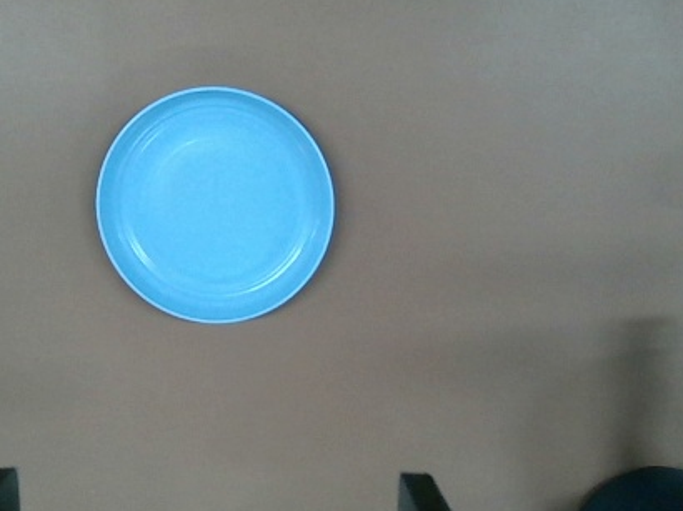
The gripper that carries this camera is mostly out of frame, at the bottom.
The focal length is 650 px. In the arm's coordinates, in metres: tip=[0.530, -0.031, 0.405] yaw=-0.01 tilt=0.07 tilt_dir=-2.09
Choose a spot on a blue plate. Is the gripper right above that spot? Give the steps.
Blue plate: pixel (214, 183)
Spot straight below the gripper: (256, 239)
Offset right in the image ≈ -0.035 m
Offset up in the image ≈ 0.050 m
Image right, in the arm's axes = (cos(yaw), sin(yaw)) = (cos(-0.01), sin(-0.01)) = (1.000, -0.010)
Image up, in the arm's axes = (-sin(yaw), cos(yaw)) = (0.010, 1.000)
Move = offset right × image right + offset up × image up = -0.035 × (1.000, -0.010) + 0.050 × (0.010, 1.000) = (-0.035, 0.050) m
Goal = tip + move = (0.530, -0.031) + (-0.035, 0.050) = (0.495, 0.019) m
Length of the move = √((-0.035)² + 0.050²) = 0.061 m
Lined up (within 0.02 m)? 0.061 ≥ 0.02, so no
